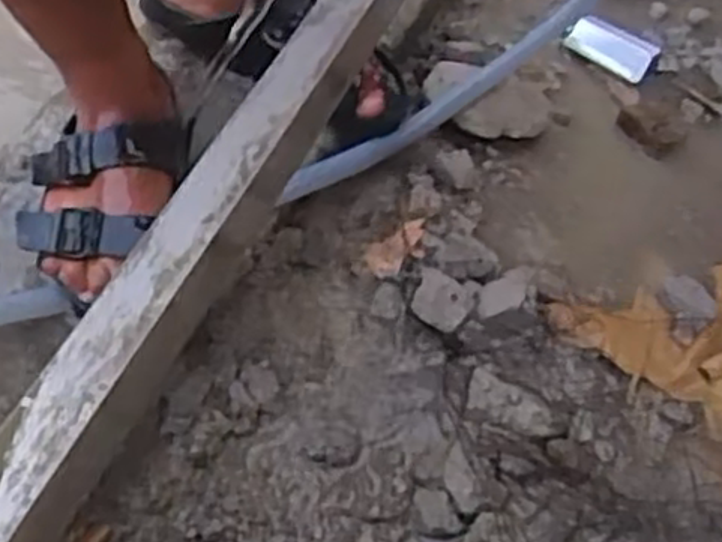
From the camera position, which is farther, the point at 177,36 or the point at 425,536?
the point at 177,36

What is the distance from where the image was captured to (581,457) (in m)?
0.75

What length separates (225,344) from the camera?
0.74 meters

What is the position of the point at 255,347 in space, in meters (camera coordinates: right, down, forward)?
(-0.076, 0.055, 0.750)

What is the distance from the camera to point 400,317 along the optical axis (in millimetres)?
807

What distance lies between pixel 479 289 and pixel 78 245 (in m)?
0.32

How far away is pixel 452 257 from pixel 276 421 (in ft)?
0.68

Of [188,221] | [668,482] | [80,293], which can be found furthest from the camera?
[668,482]

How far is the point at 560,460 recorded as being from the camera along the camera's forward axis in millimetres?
742

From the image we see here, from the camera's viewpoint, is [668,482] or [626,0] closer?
[668,482]

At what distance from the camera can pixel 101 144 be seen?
69.8 cm

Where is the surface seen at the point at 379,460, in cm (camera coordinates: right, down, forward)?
(1.2, 13.1, 72.3)

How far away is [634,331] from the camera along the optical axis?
2.770ft

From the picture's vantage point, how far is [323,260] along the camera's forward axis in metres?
0.82

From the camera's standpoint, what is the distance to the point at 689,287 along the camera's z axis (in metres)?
0.89

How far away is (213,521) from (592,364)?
321 millimetres

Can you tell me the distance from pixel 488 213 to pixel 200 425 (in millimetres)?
332

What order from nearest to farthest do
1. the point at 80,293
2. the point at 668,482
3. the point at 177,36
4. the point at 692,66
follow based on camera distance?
1. the point at 80,293
2. the point at 668,482
3. the point at 177,36
4. the point at 692,66

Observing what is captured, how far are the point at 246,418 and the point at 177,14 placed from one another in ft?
1.18

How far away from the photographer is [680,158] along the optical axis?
100.5 cm

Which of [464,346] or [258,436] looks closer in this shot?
[258,436]

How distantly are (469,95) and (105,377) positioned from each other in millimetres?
614

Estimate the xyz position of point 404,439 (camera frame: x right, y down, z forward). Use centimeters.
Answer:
(3.1, 11.9, 73.7)
